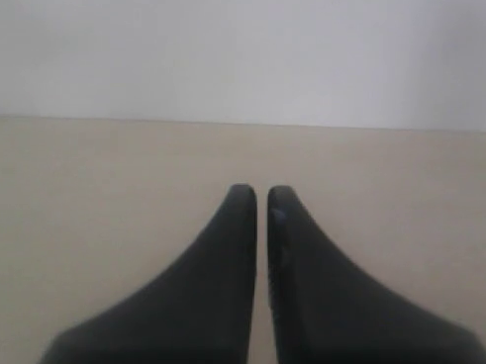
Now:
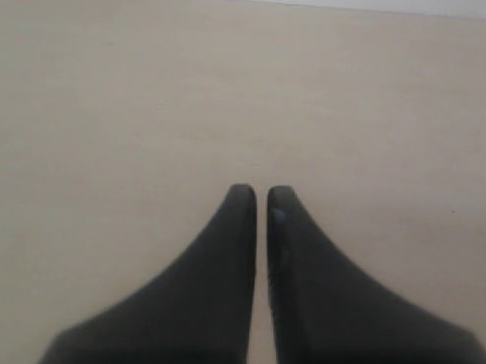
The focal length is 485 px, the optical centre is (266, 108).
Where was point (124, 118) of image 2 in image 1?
[125, 253]
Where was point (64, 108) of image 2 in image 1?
[67, 247]
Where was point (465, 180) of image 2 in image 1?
[467, 303]
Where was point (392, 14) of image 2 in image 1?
[381, 132]
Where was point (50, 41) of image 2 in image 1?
[56, 177]
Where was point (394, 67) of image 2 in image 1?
[387, 185]
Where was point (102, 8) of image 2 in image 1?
[106, 142]
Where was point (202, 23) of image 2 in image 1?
[201, 150]
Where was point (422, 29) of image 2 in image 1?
[410, 145]
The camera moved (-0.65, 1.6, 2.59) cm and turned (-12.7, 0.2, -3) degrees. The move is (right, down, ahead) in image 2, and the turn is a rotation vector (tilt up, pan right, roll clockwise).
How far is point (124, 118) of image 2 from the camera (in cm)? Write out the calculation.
In image 1: (125, 253)
Lens distortion: small
Corrected for the turn = (125, 253) rotated by (12.7, -0.2, 3) degrees = (124, 134)
Shift in y = 134 - 118 = 16 px
Pixels from centre = 134 - 108 = 26 px
Depth = (focal length · move down - pixels from centre · move ahead) / shift = (485 · 1.6 - 26 · 2.59) / 16 = (776 - 67.34) / 16 = 708.66 / 16 = 44.3 cm
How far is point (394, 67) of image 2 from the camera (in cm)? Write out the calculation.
In image 1: (387, 185)
Lens distortion: small
Corrected for the turn = (387, 185) rotated by (12.7, -0.2, 3) degrees = (382, 83)
Shift in y = 83 - 67 = 16 px
Pixels from centre = 83 - 108 = -25 px
Depth = (focal length · move down - pixels from centre · move ahead) / shift = (485 · 1.6 - (-25) · 2.59) / 16 = (776 - (-64.75)) / 16 = 840.75 / 16 = 52.5 cm
